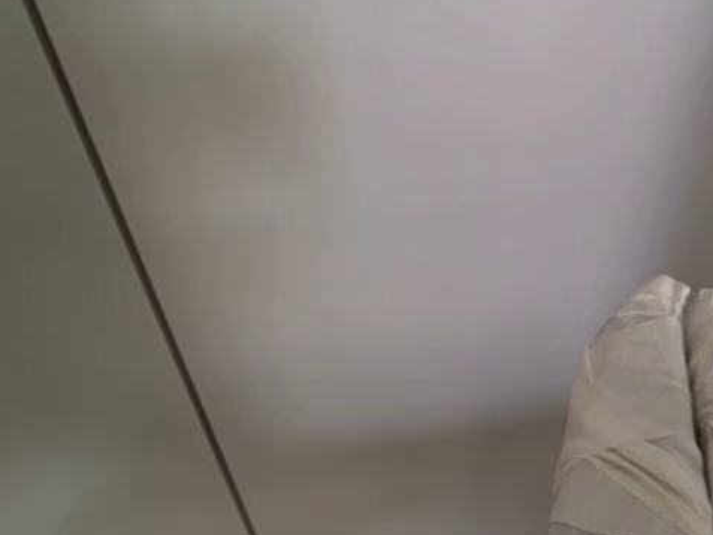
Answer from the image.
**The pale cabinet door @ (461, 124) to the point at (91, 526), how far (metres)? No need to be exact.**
Roughly 0.31 metres.

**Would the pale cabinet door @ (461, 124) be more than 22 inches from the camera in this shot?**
No.

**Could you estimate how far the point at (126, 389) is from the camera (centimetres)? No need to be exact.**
That's 51 centimetres.

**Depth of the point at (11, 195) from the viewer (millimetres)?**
It's 441 millimetres away.

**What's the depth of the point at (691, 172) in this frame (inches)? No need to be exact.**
Its depth is about 18 inches.

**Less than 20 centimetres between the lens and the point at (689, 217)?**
No.

